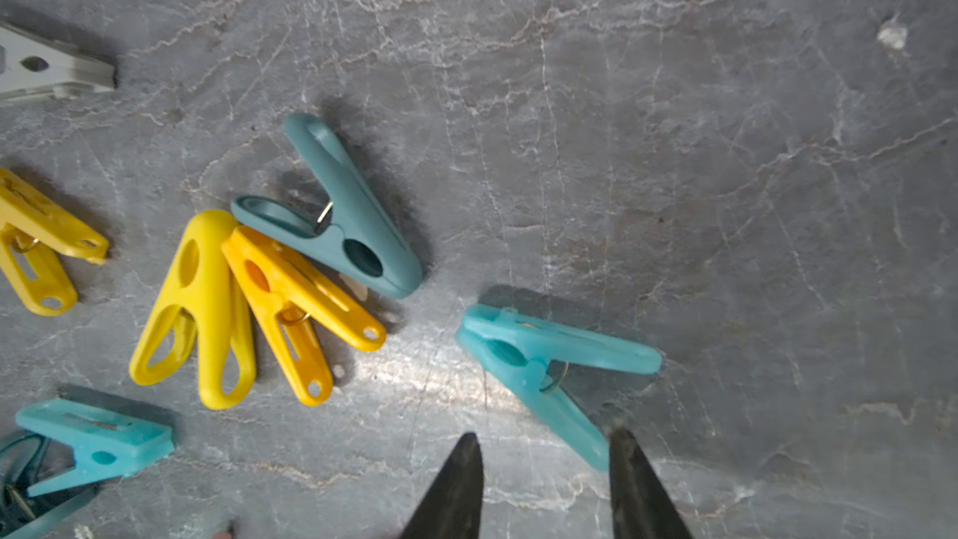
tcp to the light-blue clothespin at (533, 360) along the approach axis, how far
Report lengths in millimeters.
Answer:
about 22 millimeters
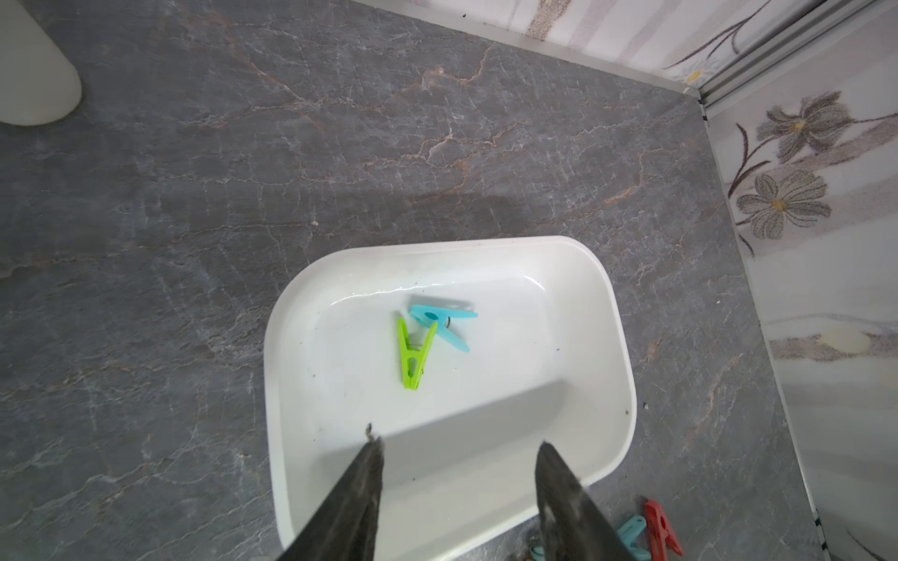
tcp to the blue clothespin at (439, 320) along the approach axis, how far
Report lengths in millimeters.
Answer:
about 138 millimeters
